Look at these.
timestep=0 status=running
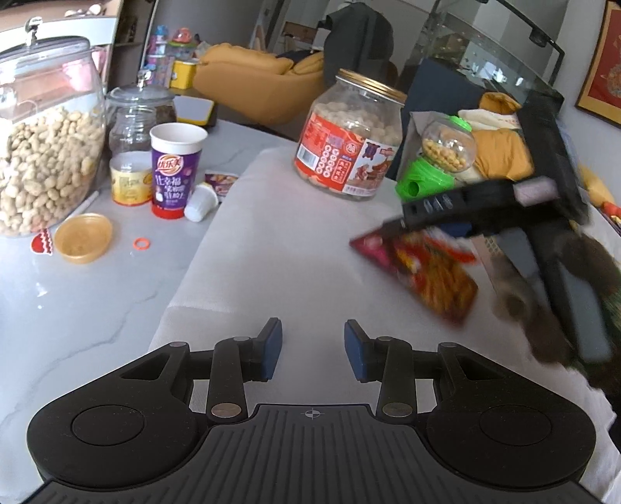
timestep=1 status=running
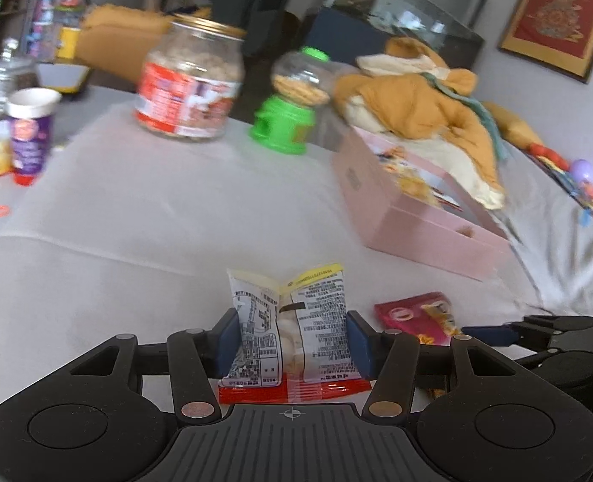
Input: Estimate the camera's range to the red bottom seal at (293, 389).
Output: about 12.9 centimeters
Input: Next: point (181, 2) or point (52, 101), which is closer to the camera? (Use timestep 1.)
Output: point (52, 101)
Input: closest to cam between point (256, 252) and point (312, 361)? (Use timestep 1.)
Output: point (312, 361)
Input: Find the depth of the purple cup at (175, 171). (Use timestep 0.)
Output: about 34.5 centimeters
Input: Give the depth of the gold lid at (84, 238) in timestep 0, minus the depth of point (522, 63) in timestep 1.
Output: -91.6 centimeters
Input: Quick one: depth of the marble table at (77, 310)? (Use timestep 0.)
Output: about 23.4 centimeters
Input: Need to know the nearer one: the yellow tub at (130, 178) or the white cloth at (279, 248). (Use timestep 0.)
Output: the white cloth
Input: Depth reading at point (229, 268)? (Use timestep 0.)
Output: about 19.7 centimeters
